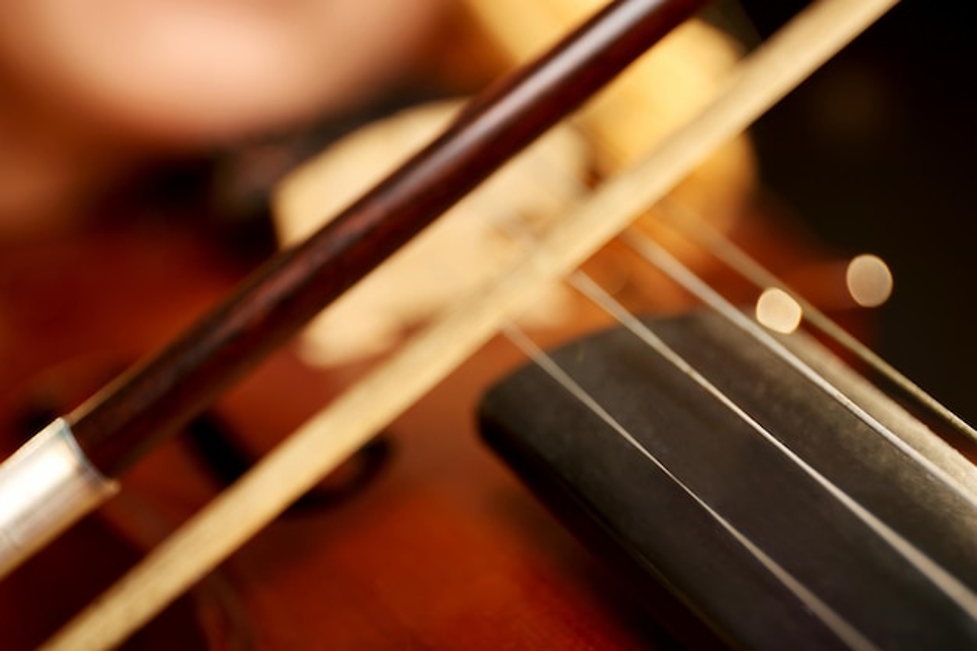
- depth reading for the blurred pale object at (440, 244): 7.4 inches.
